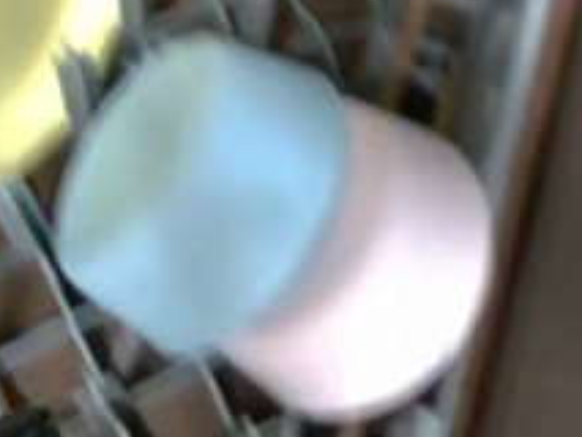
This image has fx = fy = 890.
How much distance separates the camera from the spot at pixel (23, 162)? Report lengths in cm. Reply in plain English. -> Its depth is about 38.8 cm.
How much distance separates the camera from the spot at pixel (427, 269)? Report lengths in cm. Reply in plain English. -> Its depth is about 30.5 cm.
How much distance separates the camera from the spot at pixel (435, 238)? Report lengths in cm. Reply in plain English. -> Its depth is about 30.7 cm.
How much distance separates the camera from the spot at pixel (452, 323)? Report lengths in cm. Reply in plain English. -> Its depth is about 31.2 cm.
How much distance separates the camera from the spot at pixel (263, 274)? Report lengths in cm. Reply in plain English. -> Its depth is about 29.6 cm.
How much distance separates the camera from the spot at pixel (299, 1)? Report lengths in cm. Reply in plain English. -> Its depth is about 44.1 cm.
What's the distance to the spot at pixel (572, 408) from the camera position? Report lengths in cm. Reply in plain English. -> Close to 40.8 cm.
